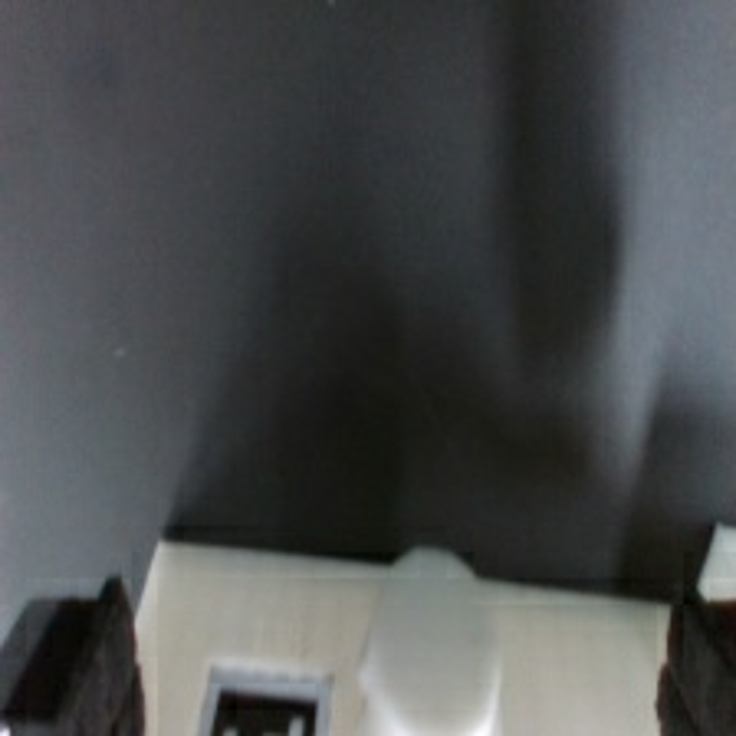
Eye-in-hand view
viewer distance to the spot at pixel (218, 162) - 8.9 centimeters.
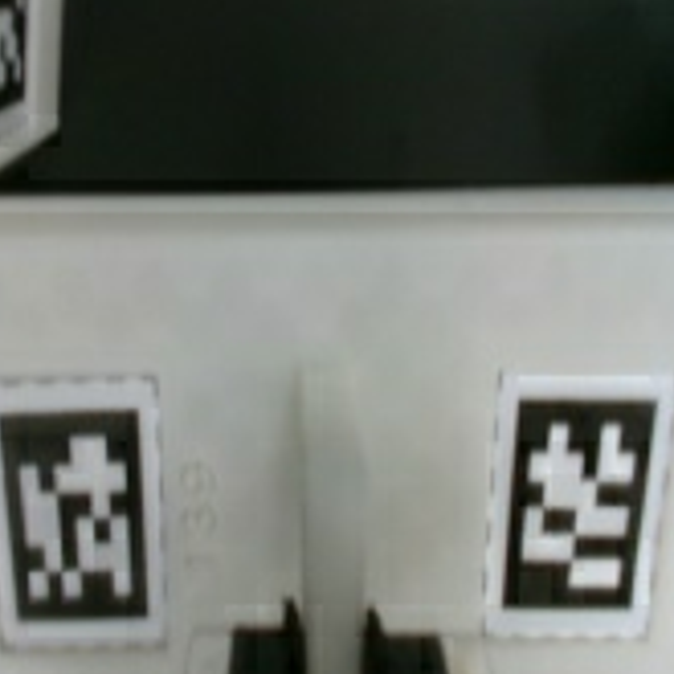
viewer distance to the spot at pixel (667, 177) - 16.0 centimeters.
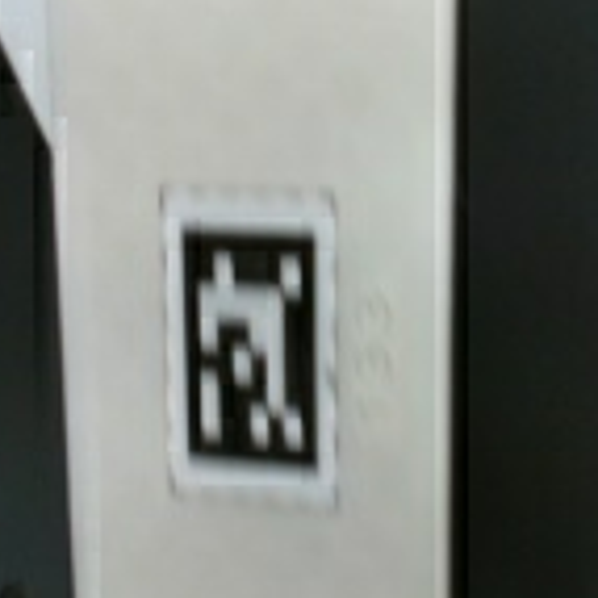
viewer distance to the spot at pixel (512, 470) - 11.9 centimeters.
